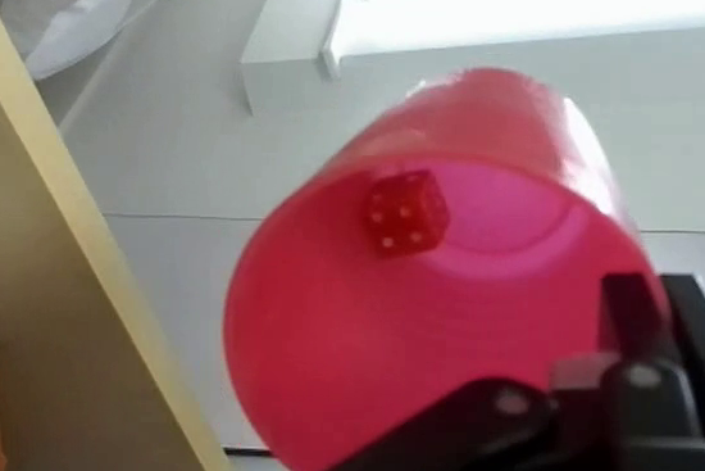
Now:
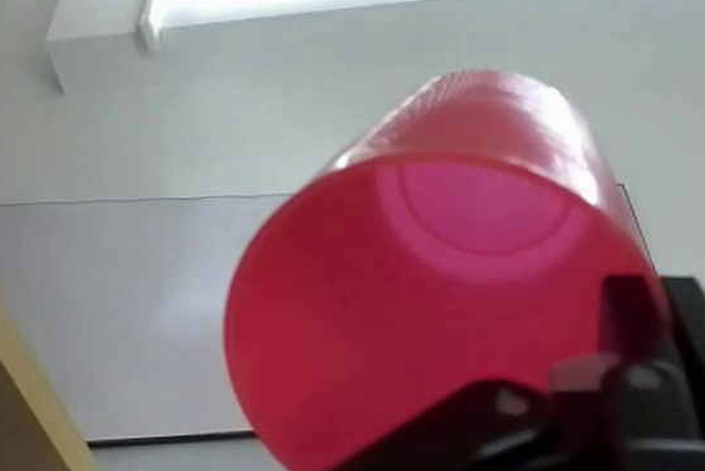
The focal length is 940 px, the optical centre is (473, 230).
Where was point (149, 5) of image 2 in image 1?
[332, 34]
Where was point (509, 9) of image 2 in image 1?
[681, 48]
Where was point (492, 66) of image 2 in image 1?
[659, 105]
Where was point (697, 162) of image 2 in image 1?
out of view
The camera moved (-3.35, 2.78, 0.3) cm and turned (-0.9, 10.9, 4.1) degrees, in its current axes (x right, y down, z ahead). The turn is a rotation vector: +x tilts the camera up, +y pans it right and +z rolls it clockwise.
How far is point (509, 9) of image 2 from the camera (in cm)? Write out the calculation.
Same point in image 1: (681, 48)
Lens distortion: small
With the camera's turn undone = (681, 48) rotated by (0.9, -10.9, -4.1) degrees = (486, 29)
Shift in x = 486 - 509 = -23 px
Pixels from centre = 486 - 473 = 13 px
Depth = (focal length × move right - pixels from centre × move ahead) / shift = (940 × (-3.35) - 13 × 0.3) / (-23) = (-3149 - 3.9) / (-23) = -3152.9 / (-23) = 137.1 cm
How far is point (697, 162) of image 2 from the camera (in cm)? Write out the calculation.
Same point in image 1: out of view, so can't triangulate
Estimated depth ≈ 115.9 cm
